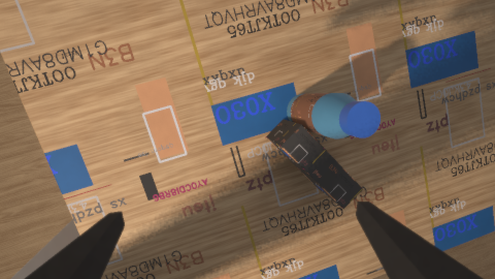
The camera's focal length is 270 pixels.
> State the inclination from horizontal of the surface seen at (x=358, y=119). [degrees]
0
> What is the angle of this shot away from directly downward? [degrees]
13
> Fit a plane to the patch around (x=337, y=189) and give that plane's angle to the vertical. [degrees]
90
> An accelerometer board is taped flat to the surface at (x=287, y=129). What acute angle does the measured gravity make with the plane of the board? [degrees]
0
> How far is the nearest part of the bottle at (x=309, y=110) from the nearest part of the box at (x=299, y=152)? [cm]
0.4
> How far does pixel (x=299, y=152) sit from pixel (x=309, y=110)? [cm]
4.6
